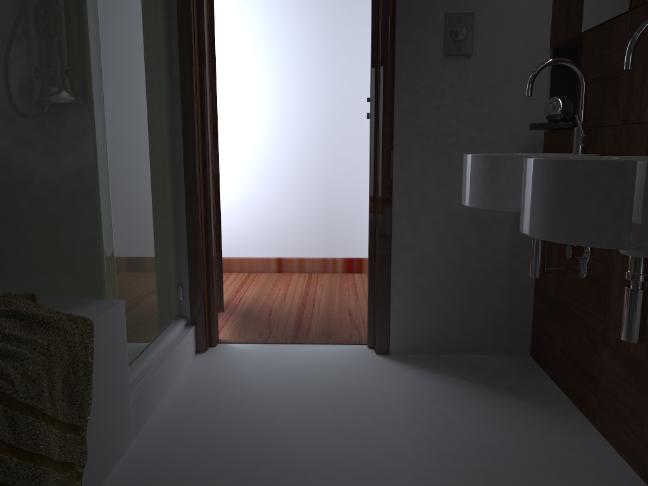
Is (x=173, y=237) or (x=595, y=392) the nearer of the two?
(x=595, y=392)

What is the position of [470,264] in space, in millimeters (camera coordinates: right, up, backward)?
(617, -92, -2364)

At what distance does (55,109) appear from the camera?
5.15 feet

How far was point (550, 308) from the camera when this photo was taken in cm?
219

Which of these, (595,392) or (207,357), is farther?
(207,357)

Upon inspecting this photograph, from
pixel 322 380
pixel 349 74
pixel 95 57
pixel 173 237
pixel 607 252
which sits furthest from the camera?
pixel 349 74

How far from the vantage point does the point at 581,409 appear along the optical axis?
6.23ft

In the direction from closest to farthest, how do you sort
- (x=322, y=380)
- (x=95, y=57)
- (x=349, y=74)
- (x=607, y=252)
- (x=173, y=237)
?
(x=95, y=57), (x=607, y=252), (x=322, y=380), (x=173, y=237), (x=349, y=74)

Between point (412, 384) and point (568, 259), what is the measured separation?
73 centimetres

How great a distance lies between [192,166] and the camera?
2.33 meters

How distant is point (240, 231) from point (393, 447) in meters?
2.53

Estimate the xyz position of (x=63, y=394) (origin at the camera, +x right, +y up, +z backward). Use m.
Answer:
(-0.57, -0.33, -1.24)

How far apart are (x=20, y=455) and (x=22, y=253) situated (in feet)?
2.58

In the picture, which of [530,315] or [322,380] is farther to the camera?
[530,315]

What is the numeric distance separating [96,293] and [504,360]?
5.38ft

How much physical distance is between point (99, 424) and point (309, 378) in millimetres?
893

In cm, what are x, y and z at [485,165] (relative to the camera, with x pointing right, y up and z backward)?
(49, 24, -172)

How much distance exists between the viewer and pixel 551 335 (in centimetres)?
218

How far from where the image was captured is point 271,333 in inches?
107

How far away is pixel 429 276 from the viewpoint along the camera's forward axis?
2380mm

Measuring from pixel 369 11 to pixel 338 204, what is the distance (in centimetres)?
129

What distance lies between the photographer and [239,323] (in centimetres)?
286

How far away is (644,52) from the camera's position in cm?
152
